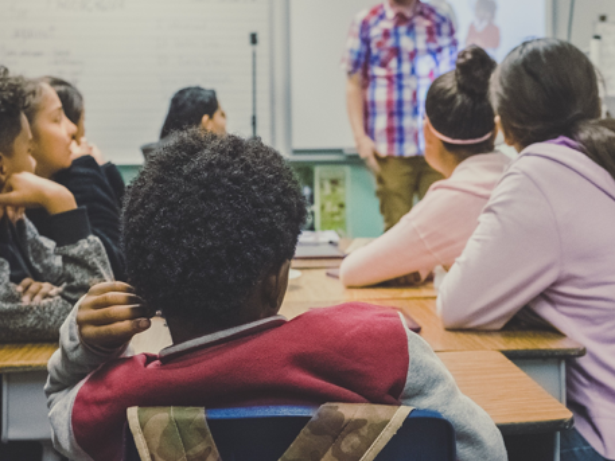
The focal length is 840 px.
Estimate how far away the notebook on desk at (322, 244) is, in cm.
249.6
